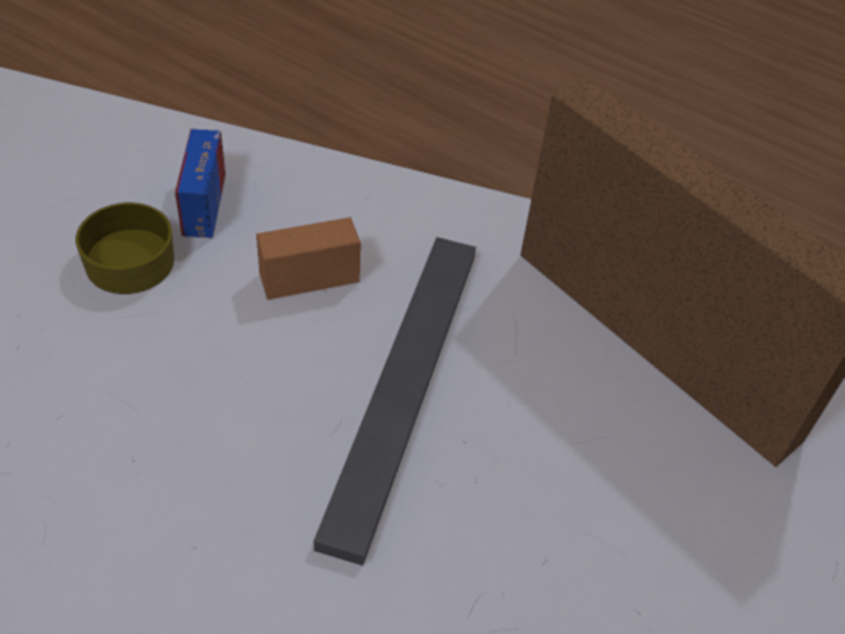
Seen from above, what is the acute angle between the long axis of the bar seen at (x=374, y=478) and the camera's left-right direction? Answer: ~74 degrees.
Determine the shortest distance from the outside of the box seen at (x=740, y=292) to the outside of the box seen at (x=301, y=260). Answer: ~3.9 inches.
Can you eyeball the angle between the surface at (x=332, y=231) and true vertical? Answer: ~90 degrees.
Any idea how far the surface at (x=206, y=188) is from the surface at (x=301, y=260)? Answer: ~2.9 inches.
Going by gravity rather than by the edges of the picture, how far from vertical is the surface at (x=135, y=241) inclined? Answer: ~90 degrees.
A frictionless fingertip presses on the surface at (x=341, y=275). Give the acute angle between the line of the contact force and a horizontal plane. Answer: ~0 degrees.
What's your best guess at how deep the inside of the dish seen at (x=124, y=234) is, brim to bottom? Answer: ~0.8 inches.
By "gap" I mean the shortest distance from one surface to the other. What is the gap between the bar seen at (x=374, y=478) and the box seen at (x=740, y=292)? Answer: ~1.1 inches.
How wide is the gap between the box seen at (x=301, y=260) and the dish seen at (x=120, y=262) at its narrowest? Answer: ~1.9 inches.
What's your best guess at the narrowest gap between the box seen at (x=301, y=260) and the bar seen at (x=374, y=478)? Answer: ~1.3 inches.
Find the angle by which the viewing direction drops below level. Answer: ~50 degrees.
